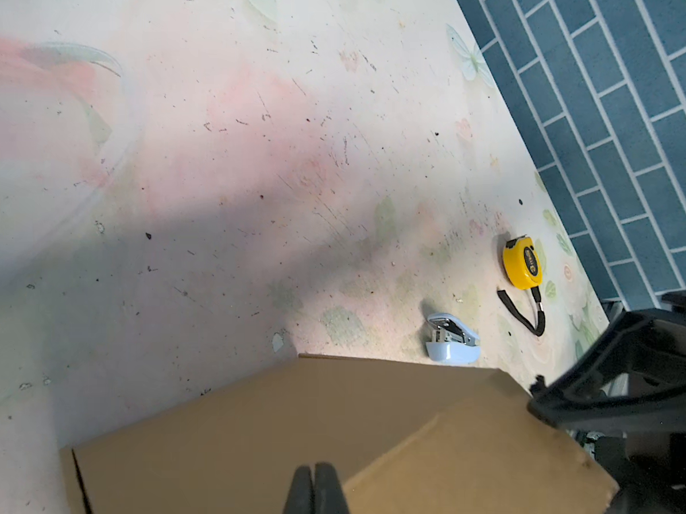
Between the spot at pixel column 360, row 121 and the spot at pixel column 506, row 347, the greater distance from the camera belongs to the spot at pixel column 506, row 347.
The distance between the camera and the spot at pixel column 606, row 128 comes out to 0.631m.
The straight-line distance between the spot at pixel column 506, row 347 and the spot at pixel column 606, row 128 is 0.392m.
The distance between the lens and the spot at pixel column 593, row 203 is 0.683m.
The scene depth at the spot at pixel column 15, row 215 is 0.199m.
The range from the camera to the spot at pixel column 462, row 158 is 0.509m.
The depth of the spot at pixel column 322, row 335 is 0.307m.
